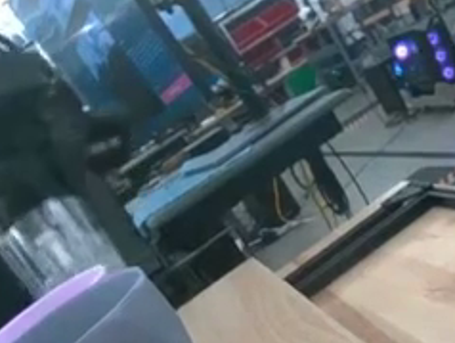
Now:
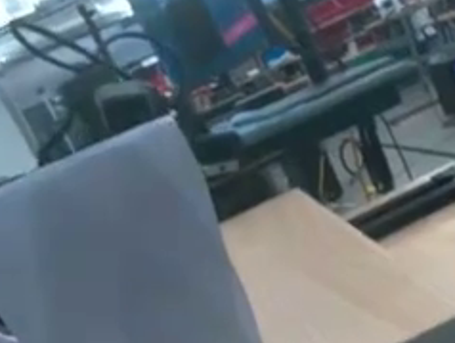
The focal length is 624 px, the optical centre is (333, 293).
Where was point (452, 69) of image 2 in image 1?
[385, 70]
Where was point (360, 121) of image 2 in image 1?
[307, 154]
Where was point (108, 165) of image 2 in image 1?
[105, 338]
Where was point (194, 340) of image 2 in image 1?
out of view
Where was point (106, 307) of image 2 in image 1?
out of view
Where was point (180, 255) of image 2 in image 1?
out of view
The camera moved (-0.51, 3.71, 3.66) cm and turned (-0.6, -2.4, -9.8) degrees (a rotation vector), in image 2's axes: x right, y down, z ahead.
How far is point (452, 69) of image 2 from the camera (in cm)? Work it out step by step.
In image 1: (385, 70)
Lens distortion: small
Corrected for the turn = (385, 70) rotated by (0.6, 2.4, 9.8) degrees = (450, 76)
Parallax in y = 76 − 69 = 7 px, too small to triangulate
Estimated depth ≈ 487.2 cm
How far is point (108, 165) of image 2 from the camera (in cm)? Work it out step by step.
In image 1: (105, 338)
Lens distortion: small
Corrected for the turn = (105, 338) rotated by (0.6, 2.4, 9.8) degrees = (130, 294)
Parallax in y = 294 − 165 = 129 px
Pixels from centre = 294 − 293 = 1 px
Depth = (focal length × move down − pixels from centre × move ahead) ÷ parallax = (624 × 3.71 − 1 × 3.66) ÷ 129 = (2315.04 − 3.66) ÷ 129 = 2311.38 ÷ 129 = 17.9 cm
